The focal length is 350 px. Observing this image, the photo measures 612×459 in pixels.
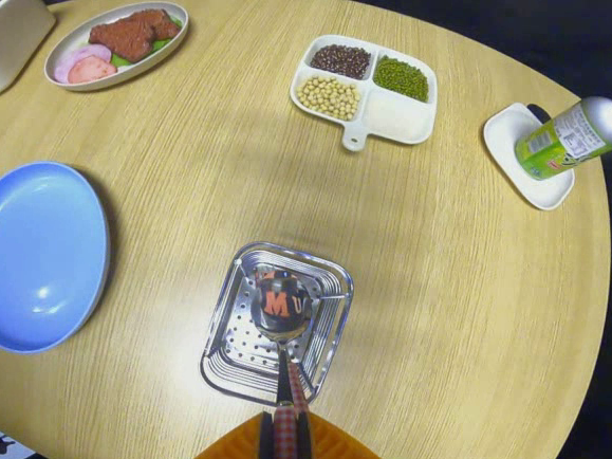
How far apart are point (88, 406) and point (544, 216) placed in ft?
1.76

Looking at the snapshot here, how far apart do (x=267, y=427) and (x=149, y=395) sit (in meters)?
0.20

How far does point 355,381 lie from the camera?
0.879ft

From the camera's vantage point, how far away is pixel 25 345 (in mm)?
228

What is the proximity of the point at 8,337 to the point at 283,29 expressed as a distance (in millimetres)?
510

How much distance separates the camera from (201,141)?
321 millimetres

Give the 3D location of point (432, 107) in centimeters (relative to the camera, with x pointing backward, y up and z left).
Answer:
(-33.6, 15.5, -13.6)

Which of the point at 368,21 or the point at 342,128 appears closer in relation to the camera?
the point at 342,128

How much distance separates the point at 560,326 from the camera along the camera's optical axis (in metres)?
0.31

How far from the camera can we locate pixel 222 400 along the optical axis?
0.25 meters

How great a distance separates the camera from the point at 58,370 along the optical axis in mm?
239

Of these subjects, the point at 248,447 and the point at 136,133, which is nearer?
the point at 248,447

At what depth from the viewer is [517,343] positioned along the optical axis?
11.58 inches

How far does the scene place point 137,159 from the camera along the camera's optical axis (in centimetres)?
31.0

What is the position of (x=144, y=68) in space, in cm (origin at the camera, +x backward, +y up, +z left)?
(-32.6, 22.0, 17.7)

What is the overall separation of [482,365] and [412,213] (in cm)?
18.5
